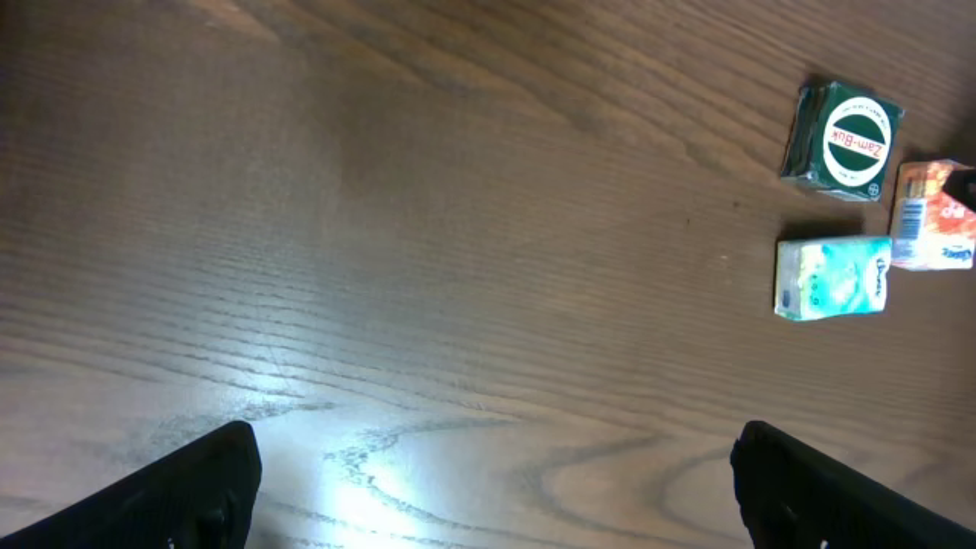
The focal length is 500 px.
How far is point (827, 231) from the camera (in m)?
0.354
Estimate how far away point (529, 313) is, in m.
0.302
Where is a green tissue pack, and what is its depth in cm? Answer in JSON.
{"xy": [831, 269], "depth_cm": 32.7}
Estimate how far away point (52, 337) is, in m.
0.237
